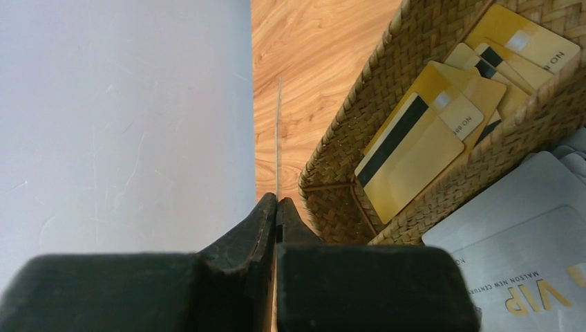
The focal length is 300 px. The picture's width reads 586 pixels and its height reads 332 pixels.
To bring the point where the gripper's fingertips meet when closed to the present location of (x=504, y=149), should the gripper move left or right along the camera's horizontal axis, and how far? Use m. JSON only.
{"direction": "right", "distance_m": 0.099}

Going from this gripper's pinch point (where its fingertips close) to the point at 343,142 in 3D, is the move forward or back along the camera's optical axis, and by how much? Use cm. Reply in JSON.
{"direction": "forward", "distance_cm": 7.9}

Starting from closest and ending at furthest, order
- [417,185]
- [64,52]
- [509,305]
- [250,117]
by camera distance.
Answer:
[509,305], [417,185], [64,52], [250,117]

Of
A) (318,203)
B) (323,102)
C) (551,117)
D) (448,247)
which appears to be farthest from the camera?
(323,102)

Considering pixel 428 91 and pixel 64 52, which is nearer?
pixel 428 91

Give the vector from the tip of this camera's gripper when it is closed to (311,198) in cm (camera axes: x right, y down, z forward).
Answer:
(2.3, 1.0, 9.4)

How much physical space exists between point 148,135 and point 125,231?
15.4 cm

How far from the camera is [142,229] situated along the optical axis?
1.544 ft

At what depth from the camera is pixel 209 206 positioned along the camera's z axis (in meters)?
0.517

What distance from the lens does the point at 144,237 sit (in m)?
0.472

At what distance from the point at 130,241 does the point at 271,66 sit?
0.348 meters

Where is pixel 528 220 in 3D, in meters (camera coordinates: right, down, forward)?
(0.114, 0.027, 0.140)

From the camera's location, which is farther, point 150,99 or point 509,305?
point 150,99

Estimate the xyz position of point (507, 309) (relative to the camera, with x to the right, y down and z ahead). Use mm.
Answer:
(109, 73, 147)

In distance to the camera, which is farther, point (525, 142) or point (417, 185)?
point (417, 185)

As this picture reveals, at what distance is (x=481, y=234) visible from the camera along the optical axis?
0.158 m

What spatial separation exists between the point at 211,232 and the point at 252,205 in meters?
0.087

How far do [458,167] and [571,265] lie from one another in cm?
6.4

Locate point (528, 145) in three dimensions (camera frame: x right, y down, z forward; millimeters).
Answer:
(109, -9, 134)

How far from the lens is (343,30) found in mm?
288

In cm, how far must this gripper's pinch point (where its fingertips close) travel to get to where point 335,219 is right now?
10.6

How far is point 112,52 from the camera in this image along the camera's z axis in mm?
450

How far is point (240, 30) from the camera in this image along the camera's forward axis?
536mm

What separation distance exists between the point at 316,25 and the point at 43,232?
18.14 inches

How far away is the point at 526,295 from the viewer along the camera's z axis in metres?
0.140

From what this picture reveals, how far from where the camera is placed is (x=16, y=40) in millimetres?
399

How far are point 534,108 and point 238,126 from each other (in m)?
0.473
